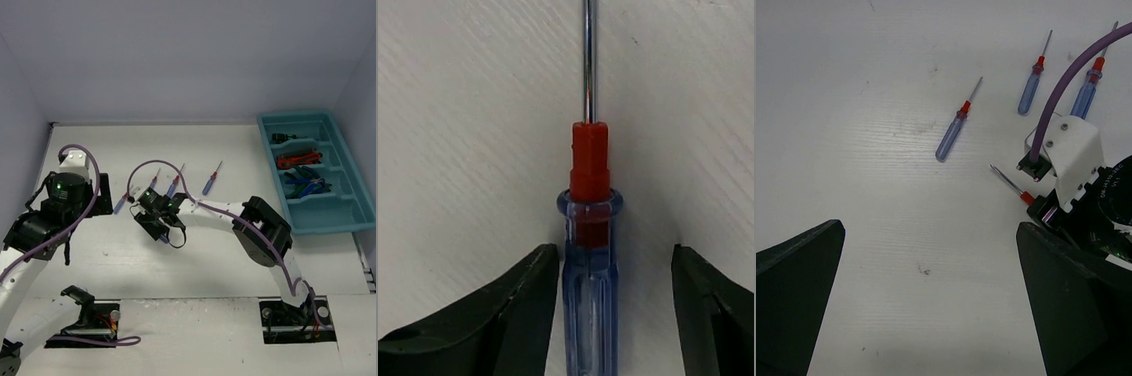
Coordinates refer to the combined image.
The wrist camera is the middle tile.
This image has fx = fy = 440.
- depth to the blue-handled screwdriver at pixel (590, 307): 0.139m.
- deeper object, the spot at pixel (511, 326) vs the spot at pixel (479, 130): The spot at pixel (479, 130).
- nearer item, the spot at pixel (688, 142) vs the spot at pixel (711, 333): The spot at pixel (711, 333).
- 3D dist the blue-handled screwdriver at pixel (590, 307) to the spot at pixel (711, 333): 0.060m.
- the spot at pixel (383, 101) depth value: 0.142m.
- the spot at pixel (394, 16) camera distance: 0.133m.
- viewer distance to the spot at pixel (628, 301): 0.154m.
- direct distance the spot at pixel (628, 301)–the spot at pixel (394, 16): 0.118m.
